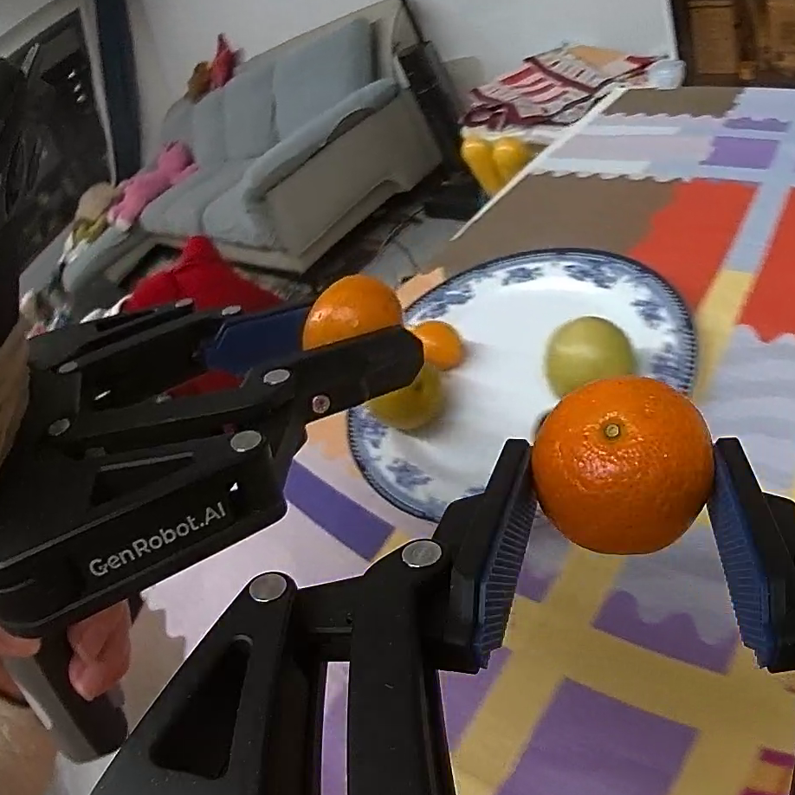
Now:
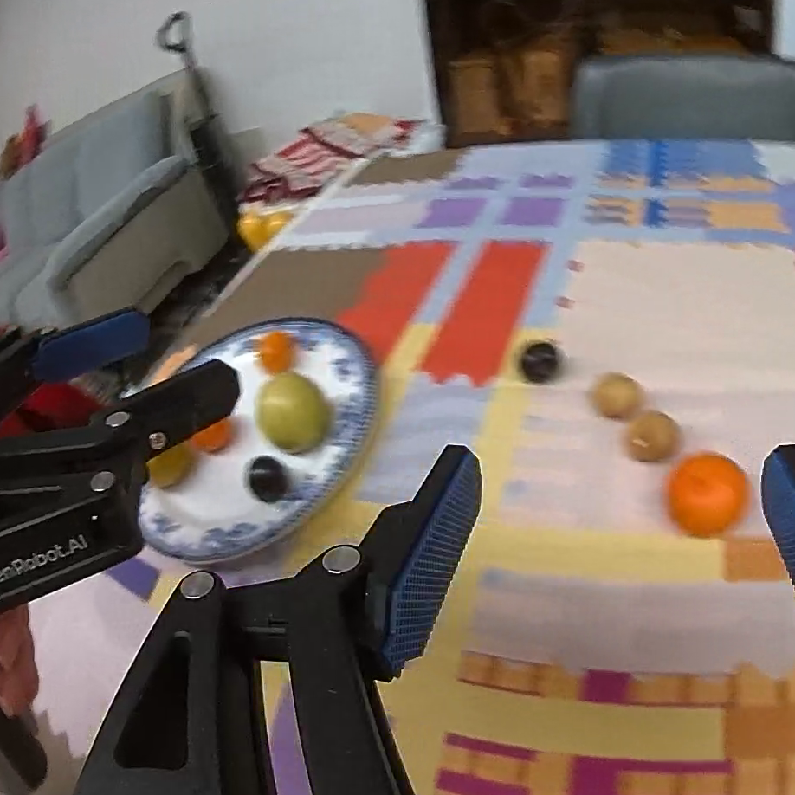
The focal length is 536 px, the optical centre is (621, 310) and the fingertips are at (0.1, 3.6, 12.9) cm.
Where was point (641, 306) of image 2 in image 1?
out of view
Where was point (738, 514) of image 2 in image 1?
out of view
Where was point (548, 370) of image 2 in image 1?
out of view
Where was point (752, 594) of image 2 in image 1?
out of view
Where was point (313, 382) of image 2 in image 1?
[614, 324]
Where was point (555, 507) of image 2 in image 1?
out of view
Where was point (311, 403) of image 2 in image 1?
[620, 349]
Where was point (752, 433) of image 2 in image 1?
out of view
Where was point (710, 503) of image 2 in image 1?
out of view
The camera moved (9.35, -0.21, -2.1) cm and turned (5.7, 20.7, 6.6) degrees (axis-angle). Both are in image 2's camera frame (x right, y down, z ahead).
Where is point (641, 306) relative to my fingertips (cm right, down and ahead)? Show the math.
Same point in image 1: out of view, so can't triangulate
Depth: about 39.1 cm
Right of the camera = (x - centre x) * depth / focal length = (641 - 621) * 39.1 / 536 = 1.5 cm
Down from the camera = (y - centre y) * depth / focal length = (306 - 310) * 39.1 / 536 = -0.3 cm
Offset = (right, down, depth) - fingertips = (1.5, -0.3, 39.1) - (0.1, 3.6, 12.9) = (1.4, -3.9, 26.2) cm
Would closing now pinch that exact spot? no
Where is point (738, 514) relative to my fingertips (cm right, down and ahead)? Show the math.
Same point in image 1: out of view, so can't triangulate
Depth: about 23.0 cm
Right of the camera: about 5.4 cm
Down from the camera: about 9.4 cm
Offset = (right, down, depth) - fingertips = (5.4, 9.4, 23.0) - (0.1, 3.6, 12.9) = (5.3, 5.8, 10.1) cm
Would closing now pinch that exact spot? no
